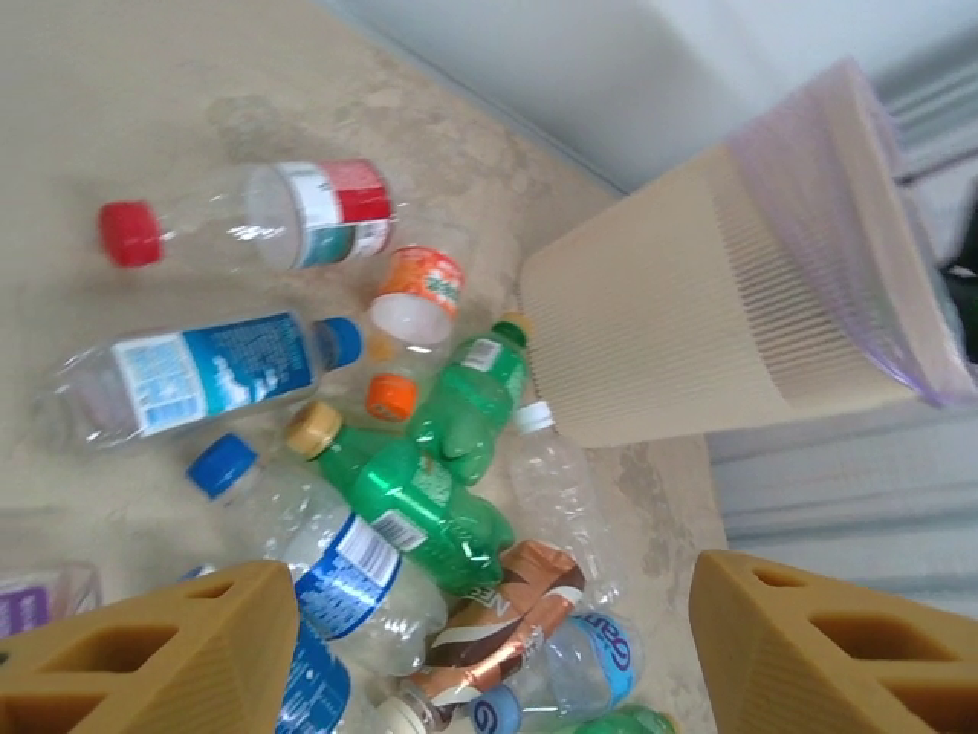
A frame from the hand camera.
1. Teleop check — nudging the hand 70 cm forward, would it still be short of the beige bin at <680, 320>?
Nope.
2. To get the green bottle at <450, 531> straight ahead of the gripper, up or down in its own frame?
Down.
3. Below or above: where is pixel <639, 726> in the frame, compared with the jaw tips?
Below.
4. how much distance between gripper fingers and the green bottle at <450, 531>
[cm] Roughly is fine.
27 cm.
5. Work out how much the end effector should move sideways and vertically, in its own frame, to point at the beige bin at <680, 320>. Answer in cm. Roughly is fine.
Right: 14 cm; down: 9 cm.
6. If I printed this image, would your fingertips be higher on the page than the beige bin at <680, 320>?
Nope.
